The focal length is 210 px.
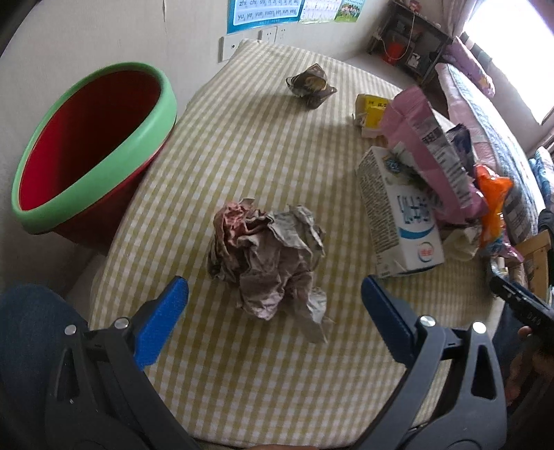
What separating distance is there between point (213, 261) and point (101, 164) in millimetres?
113

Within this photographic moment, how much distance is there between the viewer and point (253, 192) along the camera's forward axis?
0.551 ft

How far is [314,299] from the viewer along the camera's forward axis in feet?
0.401

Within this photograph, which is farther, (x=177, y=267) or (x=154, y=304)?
(x=177, y=267)

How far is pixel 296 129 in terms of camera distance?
206mm

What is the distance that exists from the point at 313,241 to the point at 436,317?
0.172 meters

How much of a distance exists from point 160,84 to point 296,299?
23.9cm

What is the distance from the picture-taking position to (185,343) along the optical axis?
0.115 m

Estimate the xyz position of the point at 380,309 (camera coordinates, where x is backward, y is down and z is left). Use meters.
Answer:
(-0.083, 0.042, -0.048)

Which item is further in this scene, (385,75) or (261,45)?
(385,75)

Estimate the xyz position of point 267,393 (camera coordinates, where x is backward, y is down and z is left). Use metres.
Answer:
(-0.110, 0.121, 0.006)

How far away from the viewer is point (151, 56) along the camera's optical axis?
310mm

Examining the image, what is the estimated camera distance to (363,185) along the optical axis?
0.601ft

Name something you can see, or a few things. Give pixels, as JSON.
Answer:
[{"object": "cluttered dark shelf", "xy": [412, 45]}]

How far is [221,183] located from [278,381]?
156 mm

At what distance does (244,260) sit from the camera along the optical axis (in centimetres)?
11.2

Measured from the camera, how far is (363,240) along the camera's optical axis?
0.169 meters
